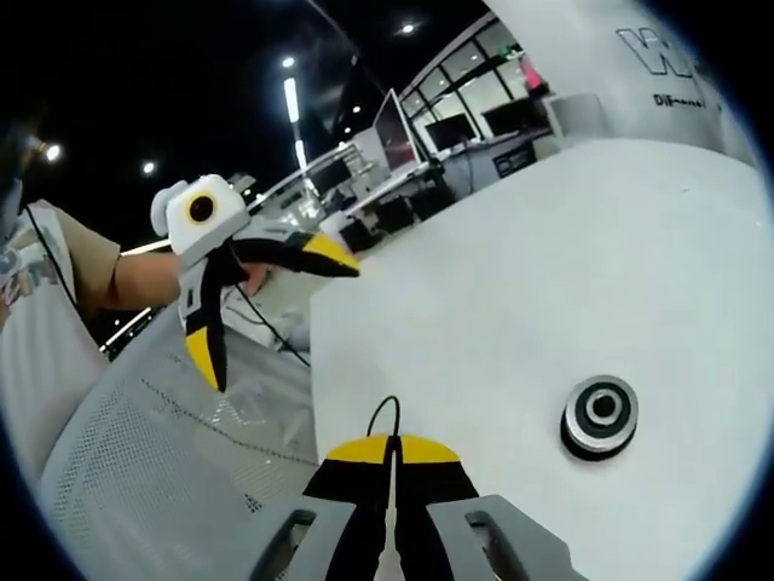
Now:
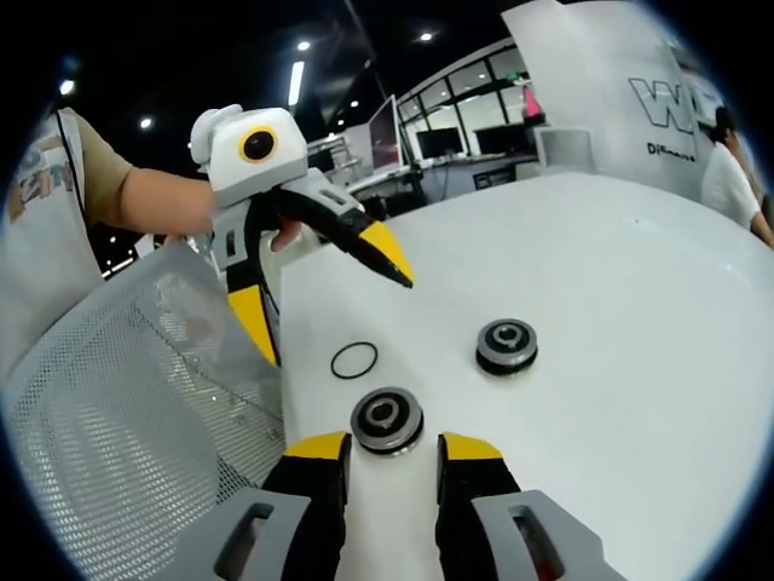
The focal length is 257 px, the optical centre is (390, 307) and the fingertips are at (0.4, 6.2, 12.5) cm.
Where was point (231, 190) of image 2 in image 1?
[189, 253]
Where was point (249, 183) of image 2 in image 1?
[202, 243]
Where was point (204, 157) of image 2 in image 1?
[164, 231]
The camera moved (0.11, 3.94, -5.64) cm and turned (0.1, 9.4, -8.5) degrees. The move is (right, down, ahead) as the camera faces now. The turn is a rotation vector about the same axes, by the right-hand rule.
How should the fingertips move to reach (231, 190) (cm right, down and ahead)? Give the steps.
Match in image 1: (189, 253)
Lens distortion: significant, but it mostly cancels in the depth
Without the rotation = (189, 253) rotated by (-0.1, -9.4, 8.5) degrees = (123, 208)
Shift in x = 123 - 231 = -108 px
Pixels from centre = 123 - 390 = -267 px
Depth = (focal length * move right - pixels from centre * move ahead) / shift = (257 * 0.11 - (-267) * (-5.64)) / (-108) = (28.27 - 1505.88) / (-108) = -1477.61 / (-108) = 13.7 cm
Right of the camera ≈ -10.8 cm
Down from the camera ≈ -8.0 cm
From the fingertips = (right, down, depth) - fingertips = (-10.8, -8.0, 13.7) - (0.4, 6.2, 12.5) = (-11.2, -14.2, 1.2) cm
Between the fingers? no
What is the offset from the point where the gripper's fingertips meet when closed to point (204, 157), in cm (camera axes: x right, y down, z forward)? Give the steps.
Match in image 1: (164, 231)
Lens distortion: too large to triangulate
Estimated depth ≈ 13.8 cm
Right of the camera ≈ -14.8 cm
Down from the camera ≈ -12.0 cm
From the fingertips = (right, down, depth) - fingertips = (-14.8, -12.0, 13.8) - (0.4, 6.2, 12.5) = (-15.2, -18.2, 1.3) cm
Between the fingers? no
